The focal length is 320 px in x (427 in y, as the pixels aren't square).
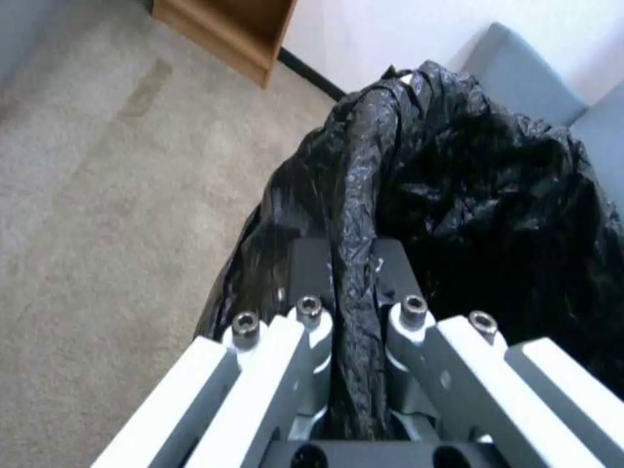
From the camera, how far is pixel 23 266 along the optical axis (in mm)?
405

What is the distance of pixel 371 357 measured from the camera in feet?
0.265

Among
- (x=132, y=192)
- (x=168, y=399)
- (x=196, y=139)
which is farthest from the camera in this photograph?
(x=196, y=139)

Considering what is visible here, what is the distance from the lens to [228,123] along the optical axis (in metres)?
0.878

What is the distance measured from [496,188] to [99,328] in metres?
0.465

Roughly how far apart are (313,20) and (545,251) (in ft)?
4.384

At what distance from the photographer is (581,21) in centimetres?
141.8

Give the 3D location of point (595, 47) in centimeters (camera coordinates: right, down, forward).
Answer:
(133.2, -65.3, 148.3)

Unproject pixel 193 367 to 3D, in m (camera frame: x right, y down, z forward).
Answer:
(-0.025, 0.021, 0.066)

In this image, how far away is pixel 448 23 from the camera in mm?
1384

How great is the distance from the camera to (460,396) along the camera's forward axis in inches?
2.44

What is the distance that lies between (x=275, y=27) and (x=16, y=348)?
122.6 cm

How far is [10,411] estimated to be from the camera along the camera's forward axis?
12.77 inches

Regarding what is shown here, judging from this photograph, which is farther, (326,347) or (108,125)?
(108,125)

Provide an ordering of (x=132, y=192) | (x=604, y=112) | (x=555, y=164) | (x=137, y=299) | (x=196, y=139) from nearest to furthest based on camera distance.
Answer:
(x=555, y=164) < (x=137, y=299) < (x=132, y=192) < (x=196, y=139) < (x=604, y=112)

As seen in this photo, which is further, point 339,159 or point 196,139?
point 196,139

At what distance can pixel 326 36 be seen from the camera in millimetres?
1376

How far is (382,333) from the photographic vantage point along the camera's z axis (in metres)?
0.087

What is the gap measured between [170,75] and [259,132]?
264mm

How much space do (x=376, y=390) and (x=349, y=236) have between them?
0.115ft

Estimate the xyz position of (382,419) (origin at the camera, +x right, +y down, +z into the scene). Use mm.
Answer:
(17, 34, 77)

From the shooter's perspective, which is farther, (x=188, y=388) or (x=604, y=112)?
(x=604, y=112)

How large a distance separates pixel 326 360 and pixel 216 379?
0.028 m
